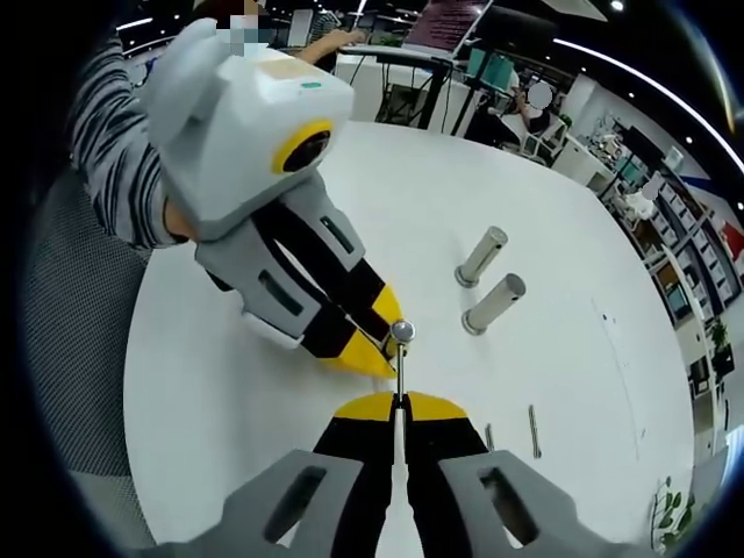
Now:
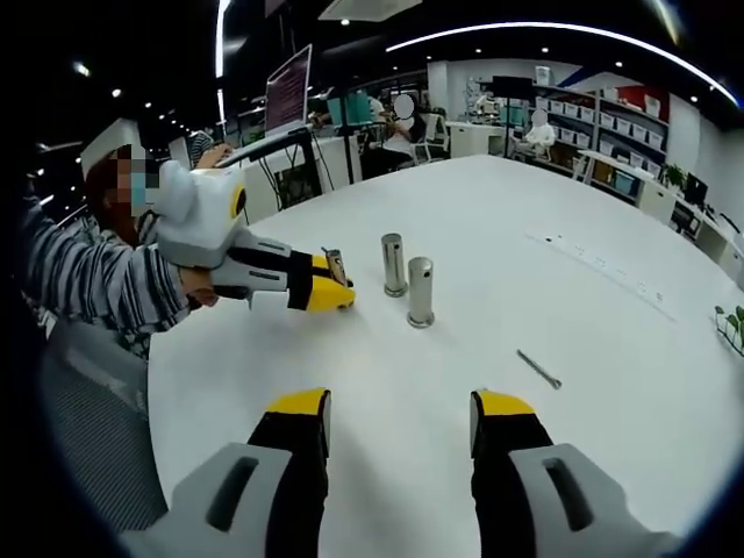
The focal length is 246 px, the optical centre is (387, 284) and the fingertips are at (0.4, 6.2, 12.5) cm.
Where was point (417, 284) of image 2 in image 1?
[498, 298]
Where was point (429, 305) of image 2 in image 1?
[492, 319]
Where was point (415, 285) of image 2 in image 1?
[496, 298]
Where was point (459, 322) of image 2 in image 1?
[503, 348]
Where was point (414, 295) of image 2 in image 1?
[486, 304]
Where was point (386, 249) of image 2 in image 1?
[488, 241]
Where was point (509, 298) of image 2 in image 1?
[550, 351]
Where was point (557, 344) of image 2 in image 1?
[558, 418]
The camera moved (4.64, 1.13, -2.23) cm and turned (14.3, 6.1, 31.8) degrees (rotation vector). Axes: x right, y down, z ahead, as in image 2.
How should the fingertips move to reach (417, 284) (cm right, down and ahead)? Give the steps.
Match in image 1: (498, 298)
Lens distortion: too large to triangulate
Depth ≈ 19.8 cm
Right of the camera = (x - centre x) × depth / focal length = (417 - 387) × 19.8 / 246 = 2.4 cm
Down from the camera = (y - centre y) × depth / focal length = (284 - 284) × 19.8 / 246 = 0.0 cm
From the fingertips = (right, down, depth) - fingertips = (2.4, 0.0, 19.8) - (0.4, 6.2, 12.5) = (2.0, -6.2, 7.3) cm
Between the fingers? no
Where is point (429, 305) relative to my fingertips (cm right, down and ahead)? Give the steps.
Match in image 1: (492, 319)
Lens distortion: too large to triangulate
Depth ≈ 21.3 cm
Right of the camera = (x - centre x) × depth / focal length = (429 - 387) × 21.3 / 246 = 3.6 cm
Down from the camera = (y - centre y) × depth / focal length = (305 - 284) × 21.3 / 246 = 1.8 cm
From the fingertips = (right, down, depth) - fingertips = (3.6, 1.8, 21.3) - (0.4, 6.2, 12.5) = (3.2, -4.4, 8.8) cm
Between the fingers? no
